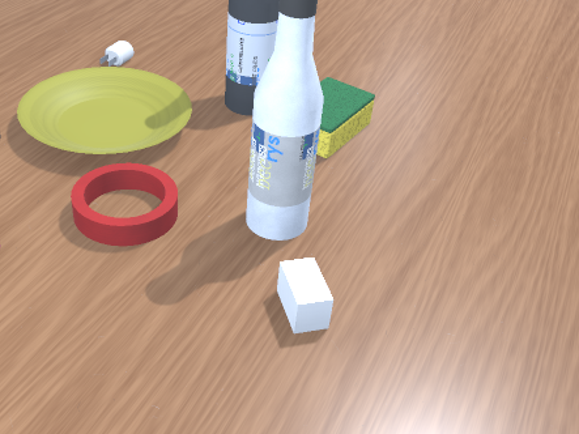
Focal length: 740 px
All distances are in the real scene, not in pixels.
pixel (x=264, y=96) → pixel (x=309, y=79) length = 40 millimeters
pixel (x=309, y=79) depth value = 608 millimeters
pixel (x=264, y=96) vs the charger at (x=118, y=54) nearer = Pixel (x=264, y=96)
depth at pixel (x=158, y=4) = 1099 millimeters
